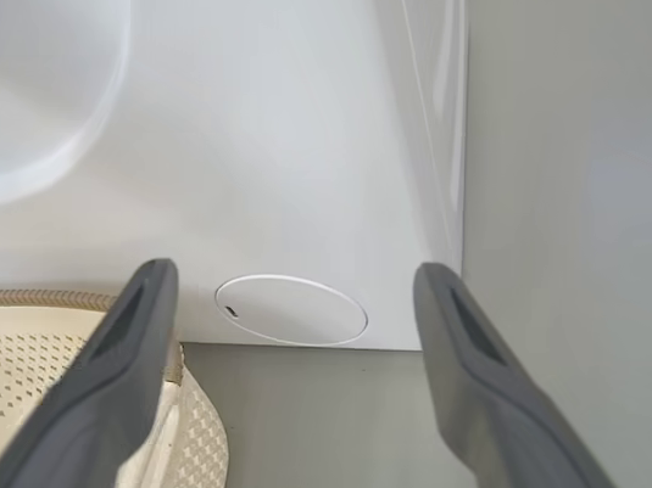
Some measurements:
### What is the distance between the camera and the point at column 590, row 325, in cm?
Somewhere near 42.2 cm.

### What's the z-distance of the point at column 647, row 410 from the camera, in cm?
Somewhere near 38.2 cm.

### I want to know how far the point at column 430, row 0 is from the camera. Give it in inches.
Approximately 12.6 in.

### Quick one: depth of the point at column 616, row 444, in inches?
It's 14.8 in away.

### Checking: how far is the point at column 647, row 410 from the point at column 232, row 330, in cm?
About 26.8 cm, straight-line.

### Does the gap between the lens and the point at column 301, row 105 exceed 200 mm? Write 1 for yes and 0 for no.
1

